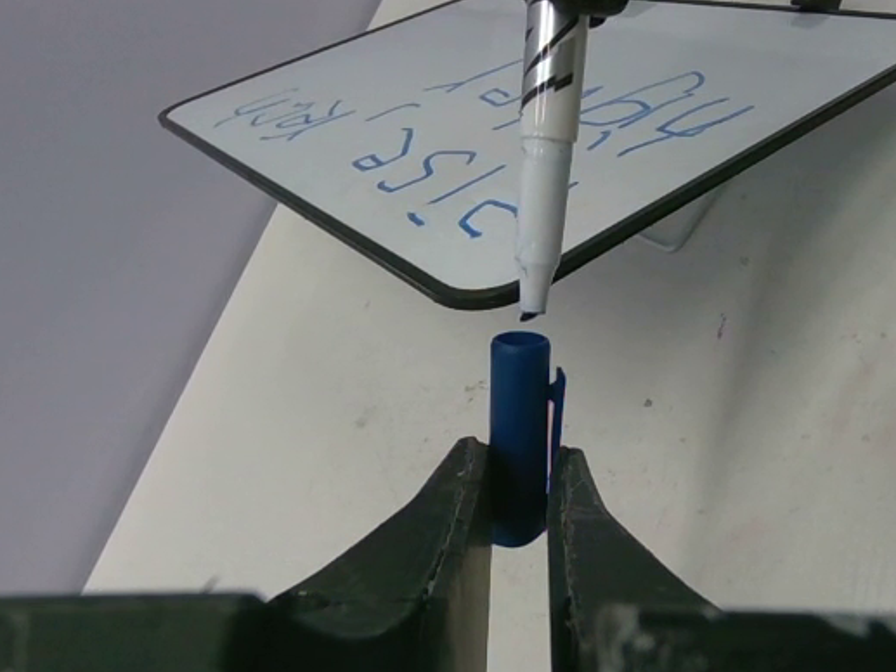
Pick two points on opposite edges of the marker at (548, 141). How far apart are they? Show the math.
Real size ≈ 4.9 cm
Edge pixels: (536, 315), (558, 9)
Apparent size = sqrt((558 - 536)^2 + (315 - 9)^2) = 307 px
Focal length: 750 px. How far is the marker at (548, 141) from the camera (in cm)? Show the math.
Distance from the camera = focal length * real size / apparent size = 750 * 4.9 / 307 = 12.0 cm
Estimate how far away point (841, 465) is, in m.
0.34
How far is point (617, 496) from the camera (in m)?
0.40
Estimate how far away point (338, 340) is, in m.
0.59
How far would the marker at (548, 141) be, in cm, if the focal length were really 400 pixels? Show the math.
Distance from the camera = focal length * real size / apparent size = 400 * 4.9 / 307 = 6.4 cm
